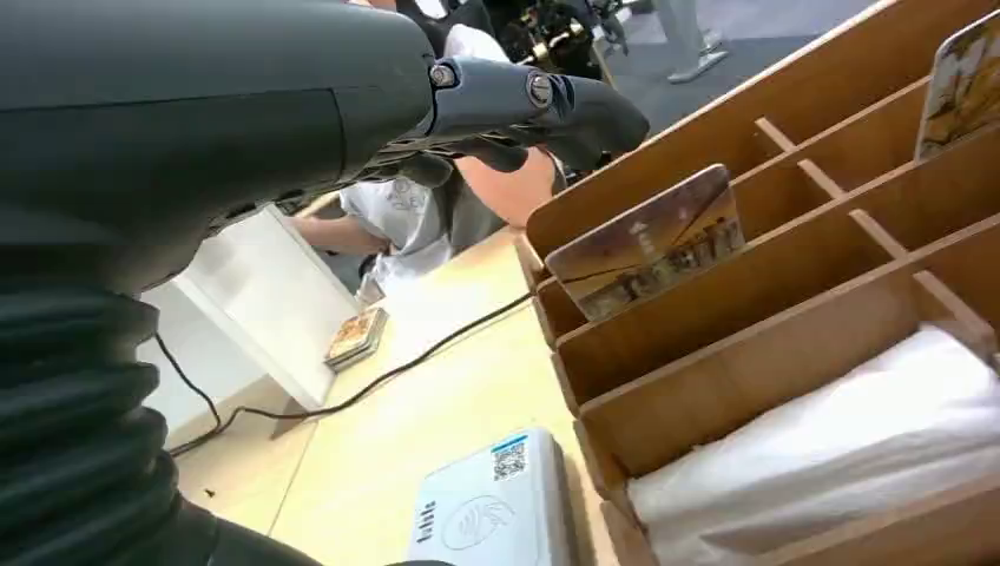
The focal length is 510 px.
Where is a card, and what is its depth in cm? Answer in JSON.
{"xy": [664, 241], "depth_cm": 15.3}
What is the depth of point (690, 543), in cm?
14.7
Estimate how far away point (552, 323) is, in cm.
19.2
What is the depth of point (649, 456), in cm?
17.0
